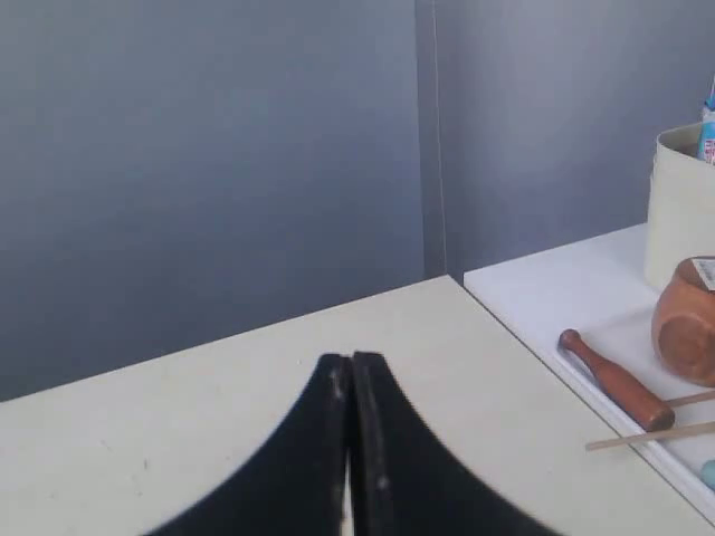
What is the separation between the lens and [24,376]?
918 millimetres

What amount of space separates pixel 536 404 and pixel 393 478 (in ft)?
1.844

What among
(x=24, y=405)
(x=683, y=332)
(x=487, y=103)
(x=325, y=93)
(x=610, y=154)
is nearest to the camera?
(x=683, y=332)

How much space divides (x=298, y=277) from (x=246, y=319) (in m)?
0.126

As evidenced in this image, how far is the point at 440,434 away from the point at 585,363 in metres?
0.176

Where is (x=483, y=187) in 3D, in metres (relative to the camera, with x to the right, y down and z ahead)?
(0.257, -0.118, 1.114)

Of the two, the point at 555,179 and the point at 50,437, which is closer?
the point at 50,437

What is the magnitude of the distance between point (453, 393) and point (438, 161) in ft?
1.832

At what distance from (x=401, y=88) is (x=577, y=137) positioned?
0.392m

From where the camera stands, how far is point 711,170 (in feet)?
1.898

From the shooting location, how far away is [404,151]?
1.035m

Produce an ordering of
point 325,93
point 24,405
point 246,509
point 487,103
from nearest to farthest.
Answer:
1. point 246,509
2. point 24,405
3. point 325,93
4. point 487,103

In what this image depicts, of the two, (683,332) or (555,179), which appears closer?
(683,332)

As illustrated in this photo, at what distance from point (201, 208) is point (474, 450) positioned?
0.598m

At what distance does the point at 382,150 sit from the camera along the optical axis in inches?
40.02

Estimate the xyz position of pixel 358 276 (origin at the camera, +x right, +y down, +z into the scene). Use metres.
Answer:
(0.004, 0.063, 1.106)

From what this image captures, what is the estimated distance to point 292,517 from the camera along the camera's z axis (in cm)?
6.2

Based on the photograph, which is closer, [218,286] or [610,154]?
[218,286]

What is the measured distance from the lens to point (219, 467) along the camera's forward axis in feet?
1.821

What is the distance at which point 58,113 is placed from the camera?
79.3 cm

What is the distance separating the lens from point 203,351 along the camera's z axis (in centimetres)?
72.8

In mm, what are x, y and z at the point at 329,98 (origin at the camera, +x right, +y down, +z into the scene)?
(-46, -249, 938)

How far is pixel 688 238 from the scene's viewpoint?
2.074ft
